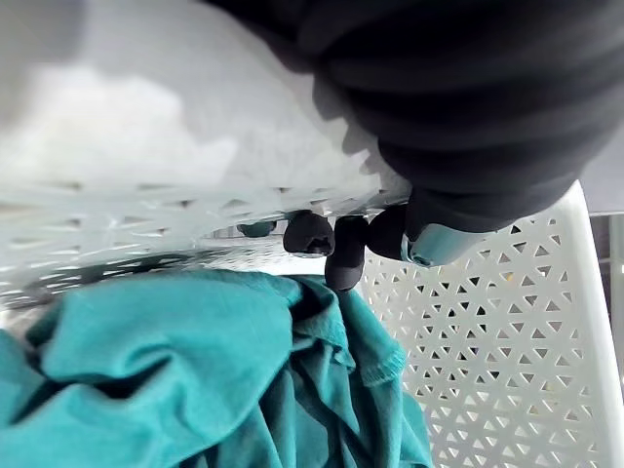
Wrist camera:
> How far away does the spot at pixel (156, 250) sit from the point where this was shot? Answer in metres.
It's roughly 0.095 metres from the lens.
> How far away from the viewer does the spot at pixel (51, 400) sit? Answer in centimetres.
6.9 centimetres from the camera.
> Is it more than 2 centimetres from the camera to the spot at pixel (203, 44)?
yes
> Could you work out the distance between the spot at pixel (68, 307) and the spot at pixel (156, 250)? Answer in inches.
Roughly 1.0 inches.
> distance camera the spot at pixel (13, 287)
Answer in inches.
Close to 3.4 inches.
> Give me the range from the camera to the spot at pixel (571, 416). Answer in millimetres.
Close to 158 millimetres.
